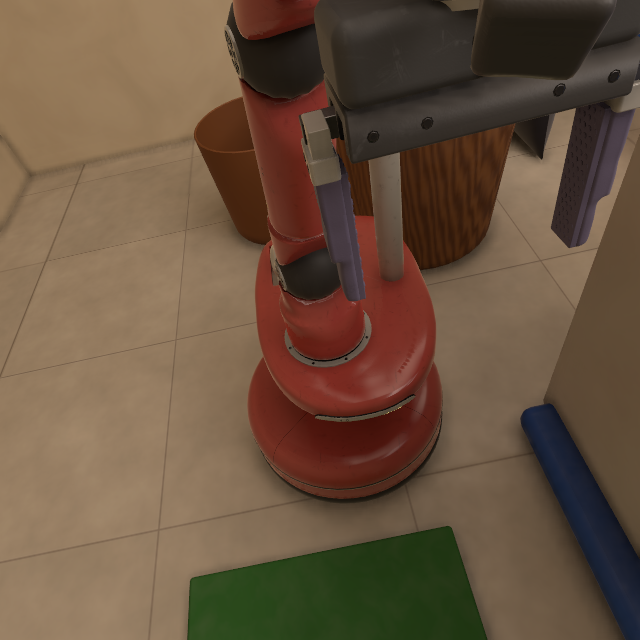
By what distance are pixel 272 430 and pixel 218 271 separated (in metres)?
0.83

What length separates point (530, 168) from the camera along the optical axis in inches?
71.54

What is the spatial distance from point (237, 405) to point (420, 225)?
744 millimetres

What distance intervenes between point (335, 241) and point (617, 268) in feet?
2.30

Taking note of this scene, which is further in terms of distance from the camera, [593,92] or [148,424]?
[148,424]

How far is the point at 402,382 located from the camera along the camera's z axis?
79.9 centimetres

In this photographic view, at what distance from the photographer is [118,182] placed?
2.29 metres

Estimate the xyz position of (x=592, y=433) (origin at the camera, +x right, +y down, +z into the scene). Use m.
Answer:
(0.546, 0.227, 0.937)

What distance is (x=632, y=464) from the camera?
0.82 metres

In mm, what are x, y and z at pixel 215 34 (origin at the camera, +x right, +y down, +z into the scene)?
(-476, -1299, 2128)

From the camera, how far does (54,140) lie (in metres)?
2.37

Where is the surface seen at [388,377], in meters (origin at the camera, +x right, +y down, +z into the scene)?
(0.118, 0.099, 0.805)

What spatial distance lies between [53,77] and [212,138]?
1.06 meters

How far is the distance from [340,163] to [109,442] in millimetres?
1318

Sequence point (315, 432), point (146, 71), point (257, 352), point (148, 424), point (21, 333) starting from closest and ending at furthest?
point (315, 432) < point (148, 424) < point (257, 352) < point (21, 333) < point (146, 71)

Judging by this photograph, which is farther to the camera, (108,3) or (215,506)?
(108,3)

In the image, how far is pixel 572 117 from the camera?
2.00 m

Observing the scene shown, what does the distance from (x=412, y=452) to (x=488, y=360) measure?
419 mm

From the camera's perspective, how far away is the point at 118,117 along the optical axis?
2.33m

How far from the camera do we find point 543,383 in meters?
1.21

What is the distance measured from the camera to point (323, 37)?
168 mm

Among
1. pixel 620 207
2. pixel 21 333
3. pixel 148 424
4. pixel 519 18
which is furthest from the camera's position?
pixel 21 333

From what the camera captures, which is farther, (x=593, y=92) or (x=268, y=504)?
(x=268, y=504)
